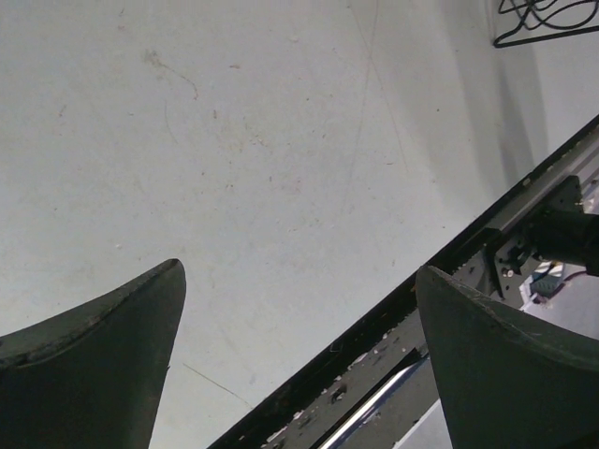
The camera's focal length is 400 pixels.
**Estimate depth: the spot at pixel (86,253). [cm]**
25.2 cm

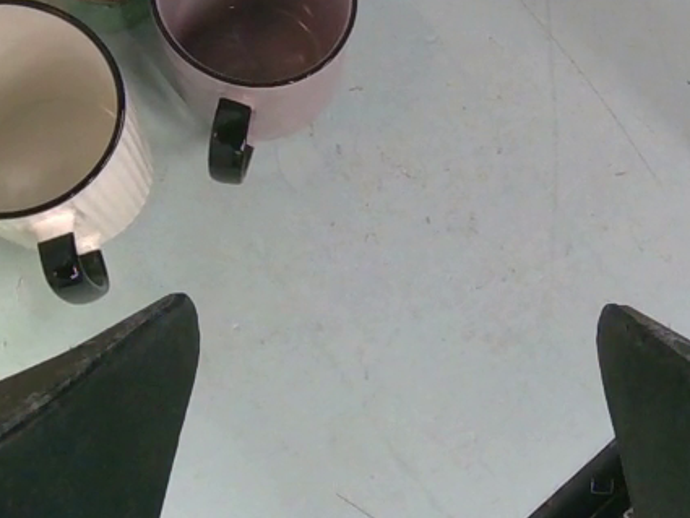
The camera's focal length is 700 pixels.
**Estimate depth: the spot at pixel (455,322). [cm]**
37.8 cm

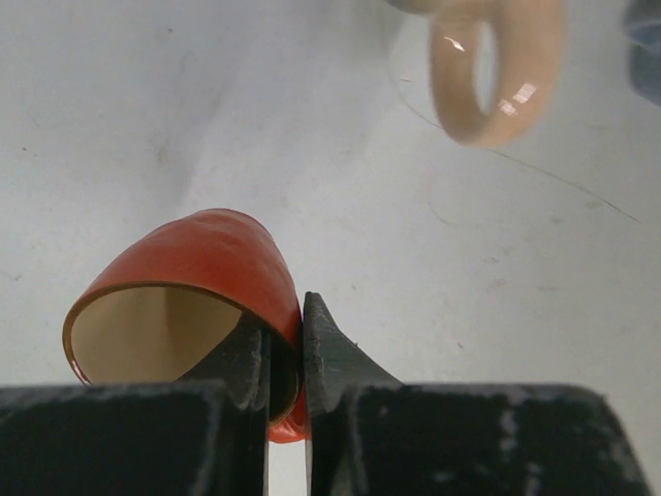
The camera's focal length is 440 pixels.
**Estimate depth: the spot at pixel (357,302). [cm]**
22.7 cm

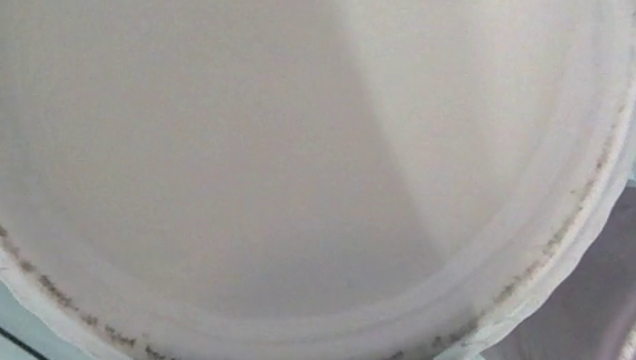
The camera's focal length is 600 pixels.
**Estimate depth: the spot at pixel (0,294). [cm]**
24.8 cm

